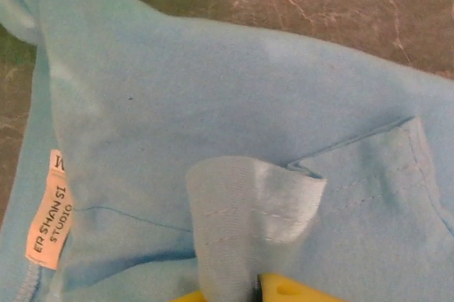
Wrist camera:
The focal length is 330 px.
Suppose someone pokes the white neck label at pixel (49,221) so it slides left in the picture; does it go away from the centre or toward the centre of the frame?
Options: away from the centre | toward the centre
away from the centre

Sorting the image centre and the white neck label at pixel (49,221) by x ascending, which comes first, the object or the centre?
Options: the centre | the object
the object

